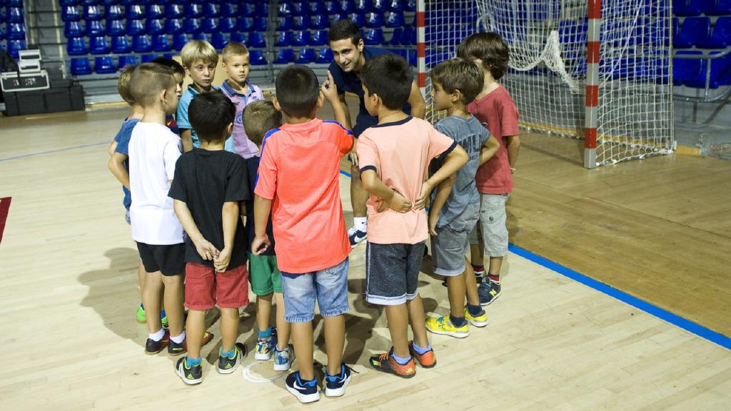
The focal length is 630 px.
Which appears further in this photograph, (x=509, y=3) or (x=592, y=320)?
(x=509, y=3)

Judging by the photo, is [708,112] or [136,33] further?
[136,33]

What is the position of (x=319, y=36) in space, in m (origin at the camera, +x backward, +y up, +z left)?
(-13.34, 3.62, 0.98)

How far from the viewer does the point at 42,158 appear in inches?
280

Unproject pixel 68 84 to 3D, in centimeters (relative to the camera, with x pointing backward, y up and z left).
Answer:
(-1101, 213, 522)

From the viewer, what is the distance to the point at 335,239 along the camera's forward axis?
2.31 m

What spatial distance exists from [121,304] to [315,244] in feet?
5.15

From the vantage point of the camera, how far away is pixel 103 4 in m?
12.4

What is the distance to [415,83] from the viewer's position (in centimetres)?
300

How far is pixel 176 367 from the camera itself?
2.60 metres

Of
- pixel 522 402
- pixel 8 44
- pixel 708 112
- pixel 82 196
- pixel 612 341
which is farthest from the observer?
pixel 8 44

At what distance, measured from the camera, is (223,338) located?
8.52 feet

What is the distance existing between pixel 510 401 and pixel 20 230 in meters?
3.84

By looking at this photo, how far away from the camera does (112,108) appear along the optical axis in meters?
11.4

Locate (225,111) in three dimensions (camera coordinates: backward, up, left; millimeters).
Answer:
(-2328, 349, 522)

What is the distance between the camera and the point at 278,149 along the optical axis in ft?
7.28

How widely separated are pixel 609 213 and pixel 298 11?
10596 millimetres

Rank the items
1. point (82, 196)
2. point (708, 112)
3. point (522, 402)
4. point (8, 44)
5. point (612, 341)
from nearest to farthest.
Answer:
1. point (522, 402)
2. point (612, 341)
3. point (82, 196)
4. point (708, 112)
5. point (8, 44)

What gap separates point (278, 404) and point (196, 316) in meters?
0.48

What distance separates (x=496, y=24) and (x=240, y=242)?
631 centimetres

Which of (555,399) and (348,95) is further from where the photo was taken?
(348,95)

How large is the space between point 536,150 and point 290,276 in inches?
192

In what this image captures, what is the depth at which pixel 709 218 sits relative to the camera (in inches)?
168
